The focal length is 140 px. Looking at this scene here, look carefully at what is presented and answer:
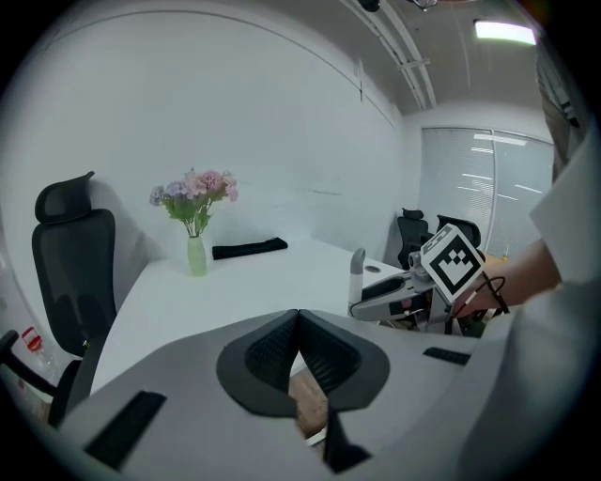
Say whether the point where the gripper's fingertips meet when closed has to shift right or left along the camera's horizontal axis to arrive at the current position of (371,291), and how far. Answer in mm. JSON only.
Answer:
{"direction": "right", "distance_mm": 128}

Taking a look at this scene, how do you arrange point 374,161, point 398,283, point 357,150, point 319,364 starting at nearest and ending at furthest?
point 319,364 < point 398,283 < point 357,150 < point 374,161

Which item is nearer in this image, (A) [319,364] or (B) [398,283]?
(A) [319,364]

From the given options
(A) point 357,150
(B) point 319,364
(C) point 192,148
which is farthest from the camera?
(A) point 357,150

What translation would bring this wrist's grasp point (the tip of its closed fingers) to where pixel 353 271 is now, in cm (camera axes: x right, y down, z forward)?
(7.8, -0.3, 10.0)

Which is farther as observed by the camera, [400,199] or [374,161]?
[400,199]

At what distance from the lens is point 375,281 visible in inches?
17.19

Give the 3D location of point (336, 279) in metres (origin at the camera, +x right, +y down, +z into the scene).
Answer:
(0.126, 0.130, 0.448)

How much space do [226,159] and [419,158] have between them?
7.680 ft

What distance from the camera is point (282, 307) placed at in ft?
1.028

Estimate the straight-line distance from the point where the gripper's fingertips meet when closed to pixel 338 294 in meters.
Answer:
0.297

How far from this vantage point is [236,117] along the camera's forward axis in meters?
0.482

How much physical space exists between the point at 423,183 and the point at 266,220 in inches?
84.59

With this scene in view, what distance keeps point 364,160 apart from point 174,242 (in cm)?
143.1

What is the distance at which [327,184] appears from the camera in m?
0.892

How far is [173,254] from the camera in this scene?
0.489m

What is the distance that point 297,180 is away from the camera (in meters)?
0.757

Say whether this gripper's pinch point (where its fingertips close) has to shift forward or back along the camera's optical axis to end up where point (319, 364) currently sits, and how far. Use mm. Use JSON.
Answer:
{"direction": "back", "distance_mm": 39}

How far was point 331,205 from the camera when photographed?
95.7cm

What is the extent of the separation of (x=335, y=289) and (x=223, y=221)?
0.538 m

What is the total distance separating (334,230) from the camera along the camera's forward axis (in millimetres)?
1047

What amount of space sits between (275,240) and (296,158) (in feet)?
1.539

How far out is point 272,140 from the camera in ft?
2.016

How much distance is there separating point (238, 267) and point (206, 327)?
278mm

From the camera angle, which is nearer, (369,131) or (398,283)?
(398,283)

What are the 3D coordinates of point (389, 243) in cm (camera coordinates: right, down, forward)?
(129.3, 5.4, 181.6)

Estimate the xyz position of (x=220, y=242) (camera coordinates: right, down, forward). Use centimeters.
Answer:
(-35.9, 1.3, 60.2)
